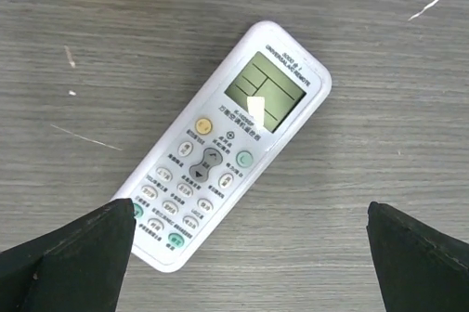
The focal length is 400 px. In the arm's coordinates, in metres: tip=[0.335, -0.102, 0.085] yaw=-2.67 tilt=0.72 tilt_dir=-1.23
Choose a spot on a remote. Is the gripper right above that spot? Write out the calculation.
Remote: at (264, 92)
Going straight down, the gripper lands at: (238, 181)
Error right in the picture ~ 0.012 m
Error up in the picture ~ 0.043 m
Picture right, in the arm's axes = (cos(yaw), sin(yaw)) = (cos(-2.67), sin(-2.67)) = (-0.891, -0.454)
Picture up, in the arm's axes = (-sin(yaw), cos(yaw)) = (0.454, -0.891)
Move = error right * picture right + error up * picture up = 0.012 * (-0.891, -0.454) + 0.043 * (0.454, -0.891) = (0.009, -0.044) m
Goal = tip + move = (0.335, -0.102) + (0.009, -0.044) = (0.344, -0.146) m
Length of the move = sqrt(0.009**2 + (-0.044)**2) = 0.045 m
Lined up (within 0.02 m)? 0.045 >= 0.02, so no
